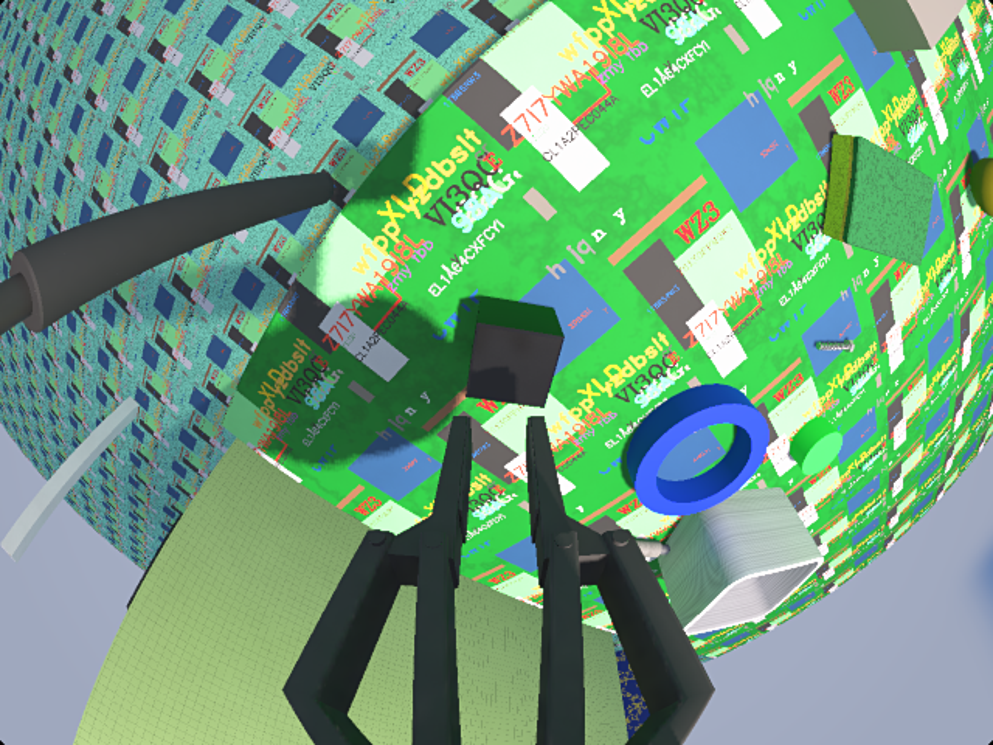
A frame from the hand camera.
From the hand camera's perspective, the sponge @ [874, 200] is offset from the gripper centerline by 4 in up.
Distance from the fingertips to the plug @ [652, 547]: 10 in.
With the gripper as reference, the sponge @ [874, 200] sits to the right.
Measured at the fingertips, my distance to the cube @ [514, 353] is 2 in.
